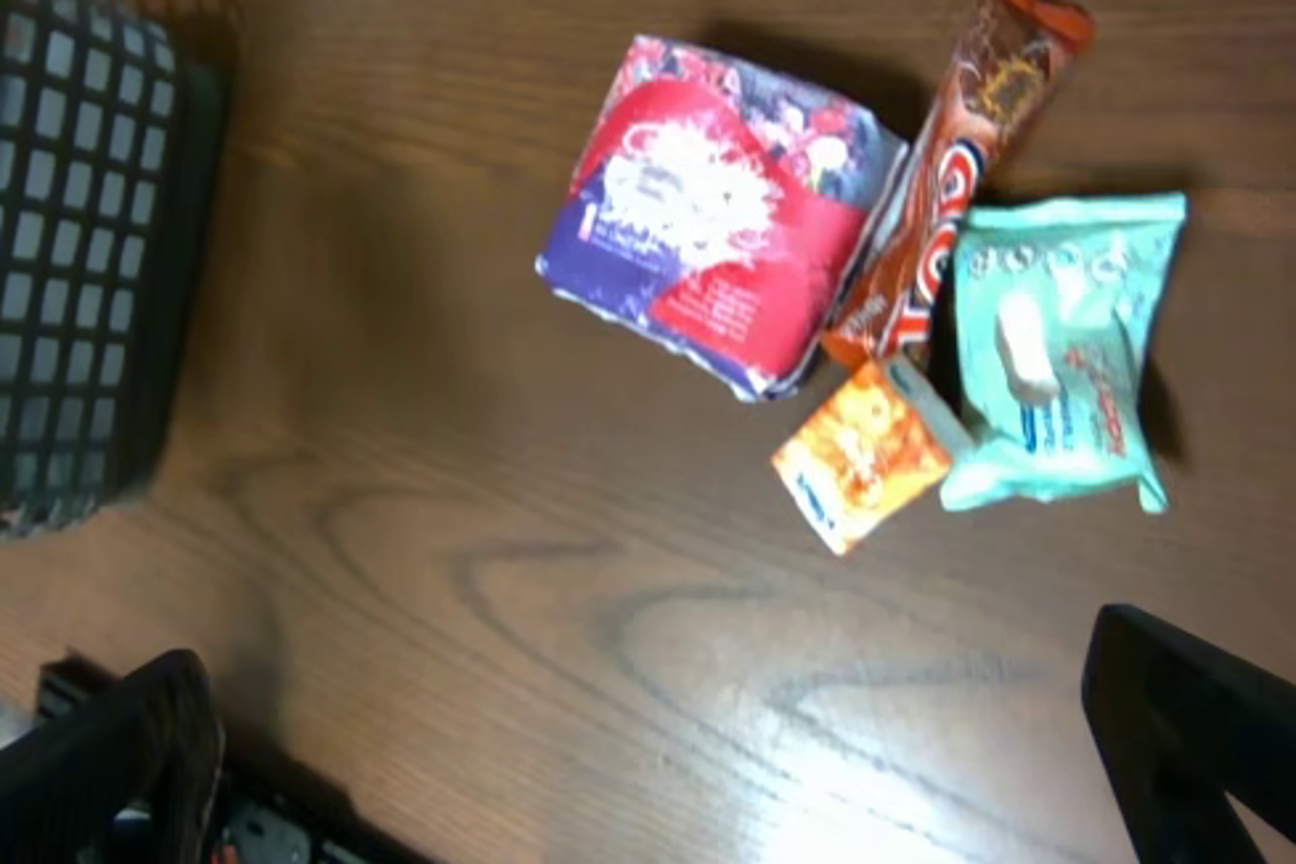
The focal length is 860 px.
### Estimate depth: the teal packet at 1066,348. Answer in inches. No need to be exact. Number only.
12

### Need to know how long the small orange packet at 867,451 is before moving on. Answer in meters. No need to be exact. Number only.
0.07

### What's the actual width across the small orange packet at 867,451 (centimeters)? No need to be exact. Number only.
5

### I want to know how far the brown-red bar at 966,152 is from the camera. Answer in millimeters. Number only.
334

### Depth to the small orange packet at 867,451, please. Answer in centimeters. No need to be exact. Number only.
33

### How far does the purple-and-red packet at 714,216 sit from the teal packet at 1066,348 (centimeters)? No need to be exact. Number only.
14

